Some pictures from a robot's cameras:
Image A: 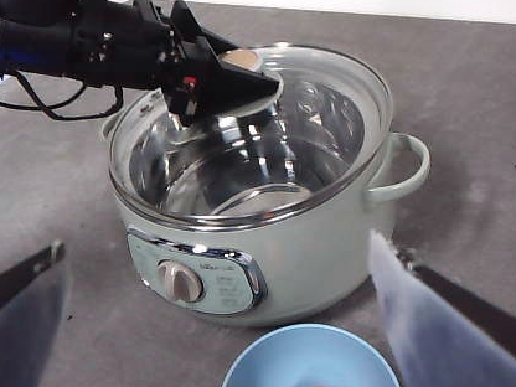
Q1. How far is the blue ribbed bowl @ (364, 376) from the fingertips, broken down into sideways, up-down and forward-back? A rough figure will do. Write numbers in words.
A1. Ninety-nine millimetres right, two hundred nineteen millimetres down, one hundred ninety-five millimetres forward.

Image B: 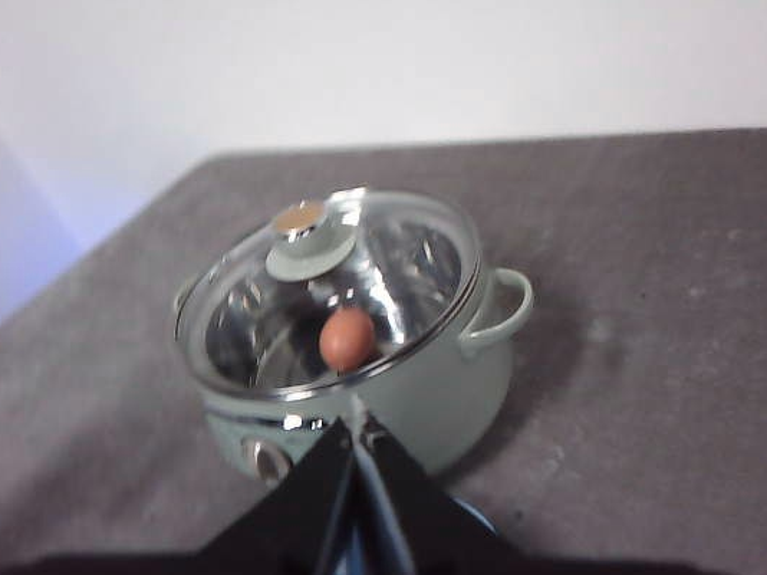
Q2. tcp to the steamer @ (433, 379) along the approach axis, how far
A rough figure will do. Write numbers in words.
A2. Two hundred fifty-eight millimetres.

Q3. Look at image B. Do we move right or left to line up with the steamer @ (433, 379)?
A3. Right.

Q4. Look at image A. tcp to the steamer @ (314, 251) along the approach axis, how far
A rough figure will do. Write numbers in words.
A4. Two hundred thirty-nine millimetres.

